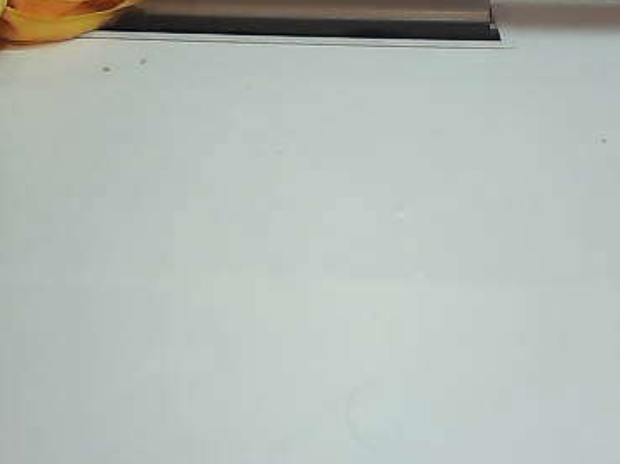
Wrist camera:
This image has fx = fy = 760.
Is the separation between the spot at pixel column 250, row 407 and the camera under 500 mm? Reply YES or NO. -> YES.
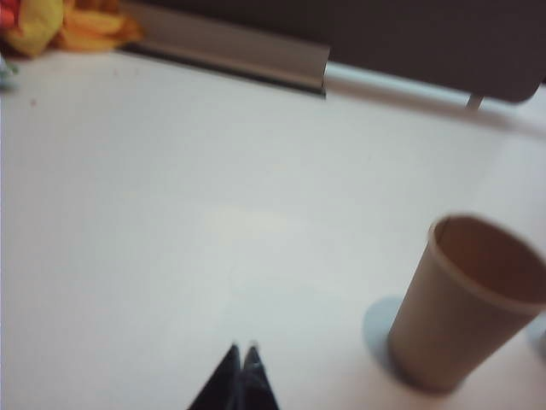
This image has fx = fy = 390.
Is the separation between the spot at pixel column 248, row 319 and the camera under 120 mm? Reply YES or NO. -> NO.
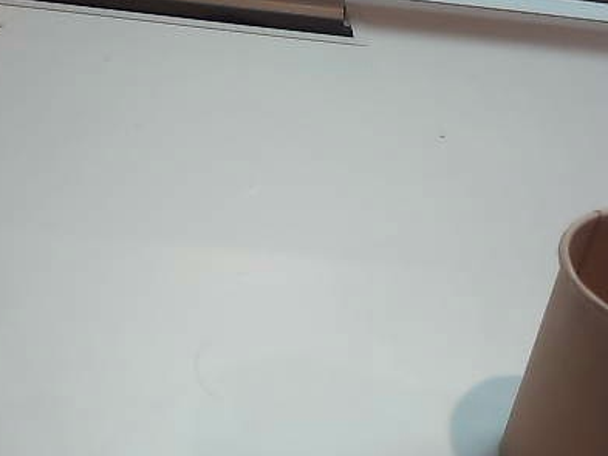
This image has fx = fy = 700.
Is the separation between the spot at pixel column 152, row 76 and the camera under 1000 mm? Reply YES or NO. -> YES.
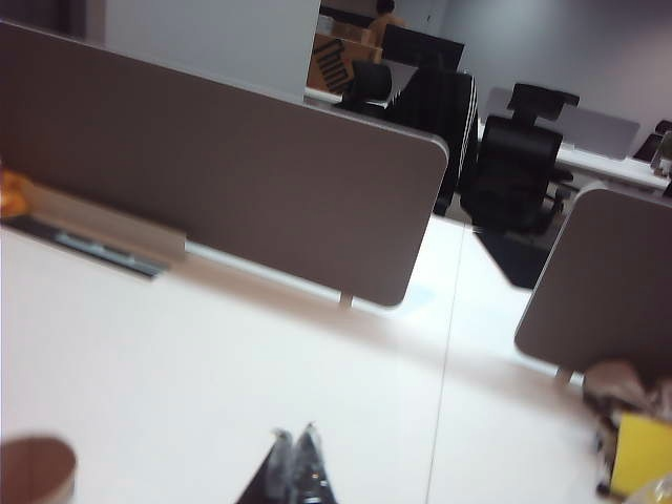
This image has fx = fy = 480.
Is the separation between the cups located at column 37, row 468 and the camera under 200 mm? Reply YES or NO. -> NO.
